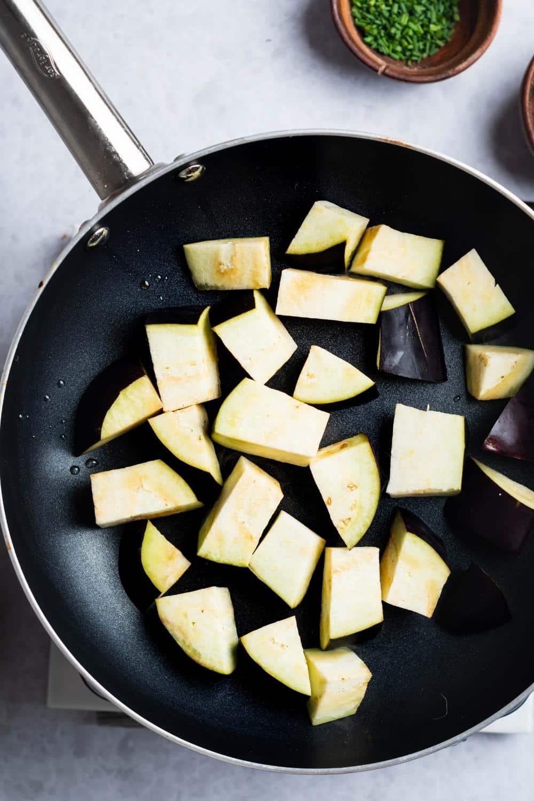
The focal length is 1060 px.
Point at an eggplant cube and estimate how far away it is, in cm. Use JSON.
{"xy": [269, 424], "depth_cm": 47.5}
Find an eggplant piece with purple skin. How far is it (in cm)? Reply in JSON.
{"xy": [115, 405], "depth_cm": 46.8}
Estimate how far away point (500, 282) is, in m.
0.50
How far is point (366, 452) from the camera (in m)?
0.48
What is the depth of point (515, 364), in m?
0.49
